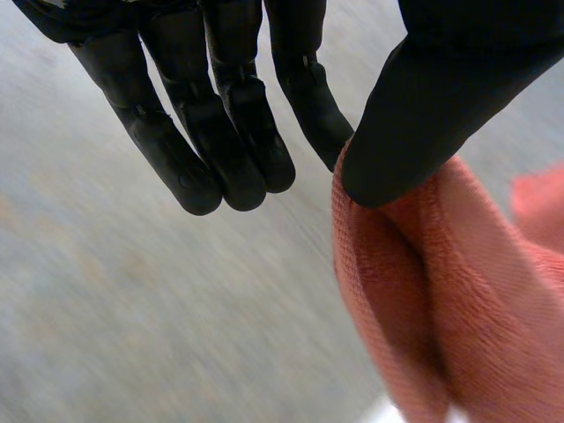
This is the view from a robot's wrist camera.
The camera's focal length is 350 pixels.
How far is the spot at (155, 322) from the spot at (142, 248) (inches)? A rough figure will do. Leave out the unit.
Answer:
4
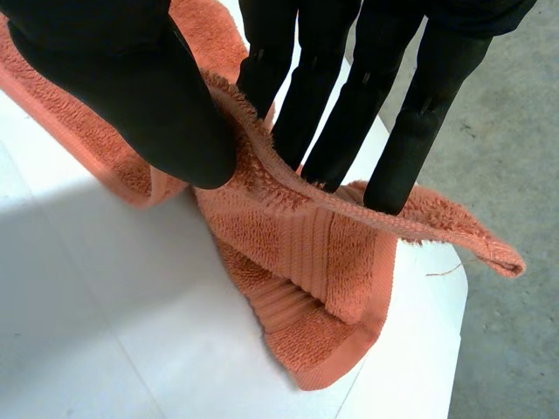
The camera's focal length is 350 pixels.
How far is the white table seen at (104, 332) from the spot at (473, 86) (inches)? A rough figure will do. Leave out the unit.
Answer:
22
